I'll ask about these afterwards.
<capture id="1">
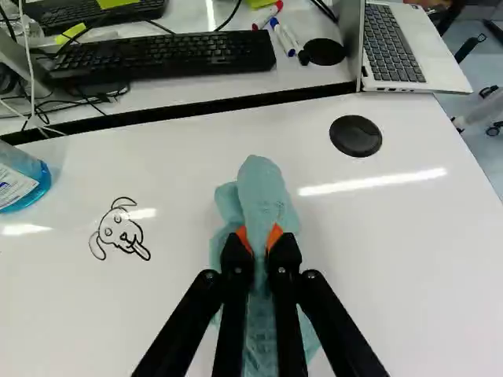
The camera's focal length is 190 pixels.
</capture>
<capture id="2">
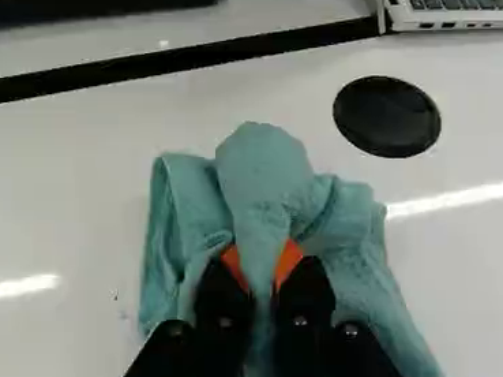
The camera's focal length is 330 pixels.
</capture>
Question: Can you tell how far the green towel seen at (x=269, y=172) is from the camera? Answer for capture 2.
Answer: 16.9 centimeters

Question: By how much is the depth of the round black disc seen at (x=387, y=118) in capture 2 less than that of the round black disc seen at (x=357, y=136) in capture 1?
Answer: 5.1 centimeters

